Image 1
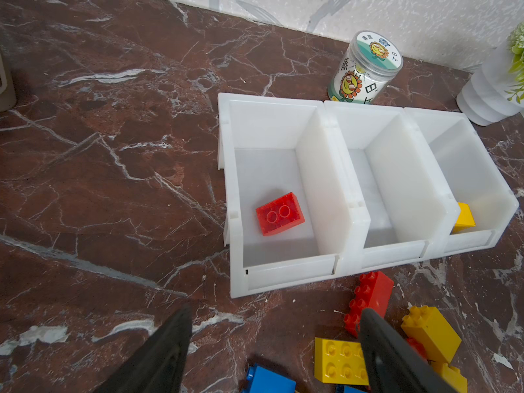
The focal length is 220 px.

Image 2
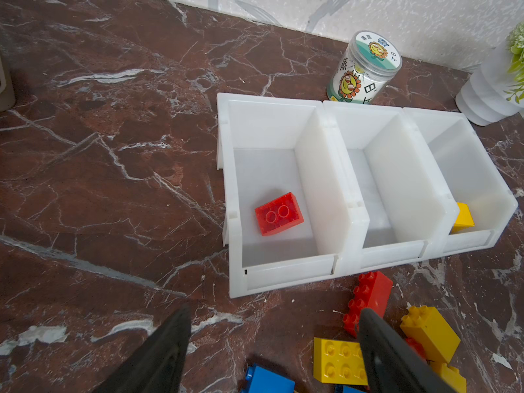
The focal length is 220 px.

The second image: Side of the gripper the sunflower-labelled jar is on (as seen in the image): right
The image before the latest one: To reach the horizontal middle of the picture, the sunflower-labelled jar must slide left.
